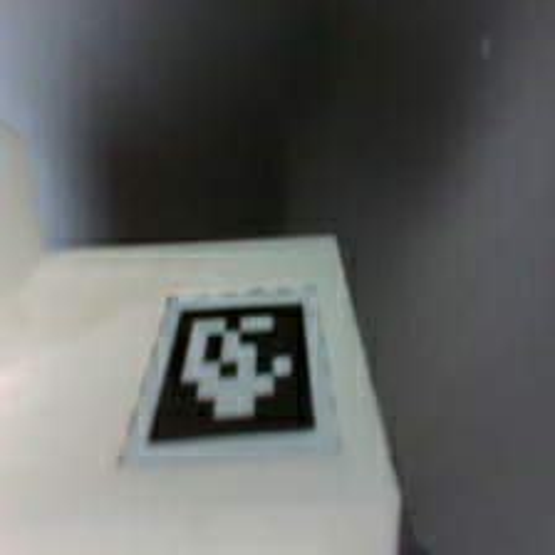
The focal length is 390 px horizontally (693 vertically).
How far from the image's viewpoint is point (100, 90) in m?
0.105

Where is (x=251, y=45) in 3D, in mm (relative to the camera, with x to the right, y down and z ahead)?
(-8, -33, 102)

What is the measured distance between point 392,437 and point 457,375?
23mm

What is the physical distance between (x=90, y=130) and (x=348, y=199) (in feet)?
0.237

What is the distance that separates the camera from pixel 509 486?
13.5 centimetres

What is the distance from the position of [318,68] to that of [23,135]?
0.267 ft

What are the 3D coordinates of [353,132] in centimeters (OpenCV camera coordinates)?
(2.0, -2.2, 10.7)

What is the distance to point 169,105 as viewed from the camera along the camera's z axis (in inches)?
4.17

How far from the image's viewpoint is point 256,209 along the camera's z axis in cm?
11.3

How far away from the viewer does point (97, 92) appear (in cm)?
10.5

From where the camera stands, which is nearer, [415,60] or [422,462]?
[415,60]

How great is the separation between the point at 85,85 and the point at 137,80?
1.4 cm

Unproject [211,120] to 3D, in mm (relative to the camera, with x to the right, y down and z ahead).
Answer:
(-19, -23, 107)

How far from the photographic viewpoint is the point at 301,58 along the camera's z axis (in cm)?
10.3

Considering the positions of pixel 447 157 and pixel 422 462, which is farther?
pixel 422 462

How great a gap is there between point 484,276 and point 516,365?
22 mm

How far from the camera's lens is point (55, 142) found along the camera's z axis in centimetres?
10.8

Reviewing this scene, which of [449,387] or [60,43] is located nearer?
[60,43]

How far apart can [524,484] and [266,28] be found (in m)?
0.121

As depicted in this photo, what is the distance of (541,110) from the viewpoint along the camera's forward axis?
4.16 inches

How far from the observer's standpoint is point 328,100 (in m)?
0.105
